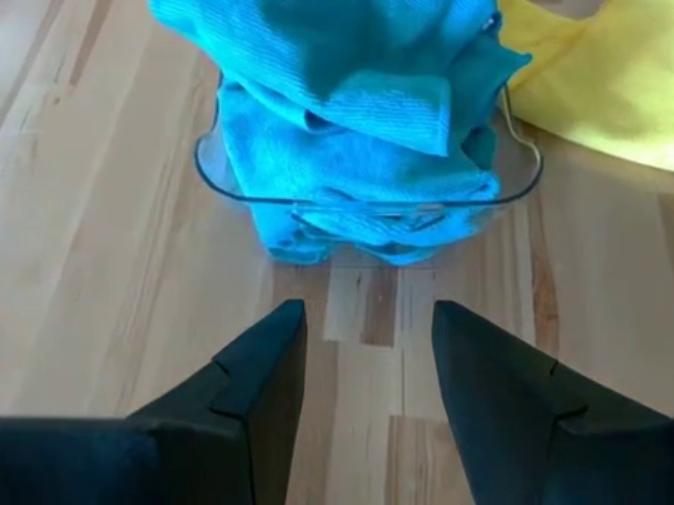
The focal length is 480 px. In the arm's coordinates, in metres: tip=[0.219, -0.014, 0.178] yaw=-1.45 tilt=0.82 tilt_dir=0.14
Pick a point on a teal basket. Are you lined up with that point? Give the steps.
Teal basket: at (523, 178)
Spot straight below the gripper: (356, 422)
Error right in the image: about 0.125 m
Error up in the image: about 0.167 m
Image right, in the arm's axes = (cos(yaw), sin(yaw)) = (cos(-1.45), sin(-1.45)) = (0.121, -0.993)
Image up, in the arm's axes = (-sin(yaw), cos(yaw)) = (0.993, 0.121)
Move = error right * image right + error up * image up = 0.125 * (0.121, -0.993) + 0.167 * (0.993, 0.121) = (0.181, -0.104) m
Goal = tip + move = (0.219, -0.014) + (0.181, -0.104) = (0.400, -0.118) m
Distance to move = sqrt(0.181^2 + (-0.104)^2) = 0.209 m
Lined up (within 0.02 m)? 0.209 >= 0.02, so no
